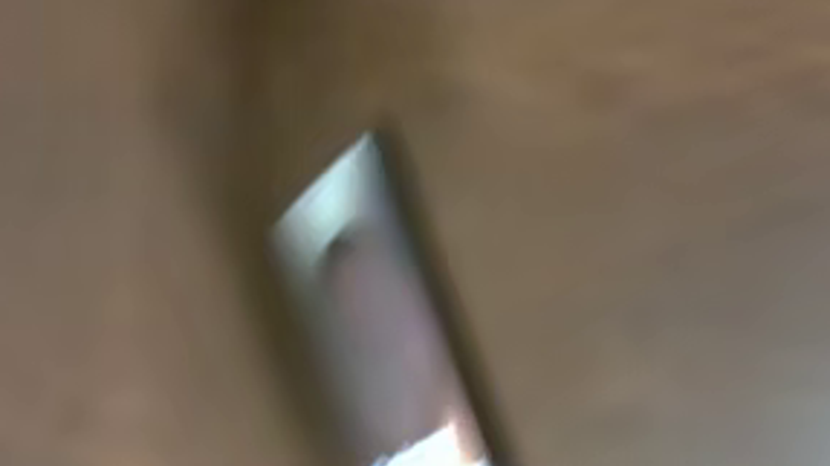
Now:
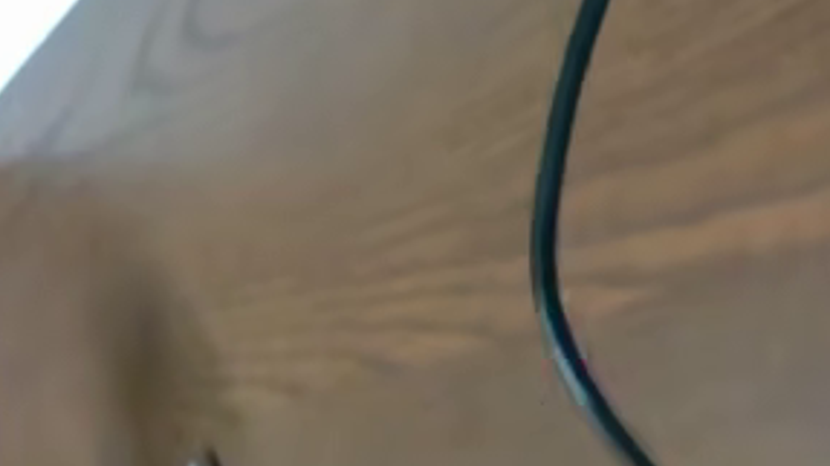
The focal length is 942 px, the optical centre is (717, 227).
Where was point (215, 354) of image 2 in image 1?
[433, 3]
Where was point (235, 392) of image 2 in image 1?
[464, 68]
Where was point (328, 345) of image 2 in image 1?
[702, 44]
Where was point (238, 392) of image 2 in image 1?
[470, 69]
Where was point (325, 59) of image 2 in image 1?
out of view
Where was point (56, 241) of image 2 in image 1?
out of view
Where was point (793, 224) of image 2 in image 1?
out of view
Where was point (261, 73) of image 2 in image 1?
out of view
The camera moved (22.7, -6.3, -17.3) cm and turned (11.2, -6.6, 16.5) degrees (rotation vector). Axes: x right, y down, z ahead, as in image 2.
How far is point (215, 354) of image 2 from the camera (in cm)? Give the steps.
Same point in image 1: (433, 3)
Lens distortion: small
Without the rotation = (433, 3) rotated by (-11.2, 6.6, -16.5) degrees = (528, 262)
Parallax in x = 528 - 215 = 313 px
Pixels from centre = 528 - 717 = -189 px
Depth = (focal length * move right - pixels from centre * move ahead) / parallax = (942 * 22.7 - (-189) * (-17.3)) / 313 = (21383.4 - 3269.7) / 313 = 18113.7 / 313 = 57.9 cm
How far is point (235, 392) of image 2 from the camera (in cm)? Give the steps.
Same point in image 1: (464, 68)
Lens distortion: small
Without the rotation = (464, 68) rotated by (-11.2, 6.6, -16.5) degrees = (570, 313)
Parallax in x = 570 - 235 = 335 px
Pixels from centre = 570 - 717 = -147 px
Depth = (focal length * move right - pixels from centre * move ahead) / parallax = (942 * 22.7 - (-147) * (-17.3)) / 335 = (21383.4 - 2543.1) / 335 = 18840.3 / 335 = 56.2 cm
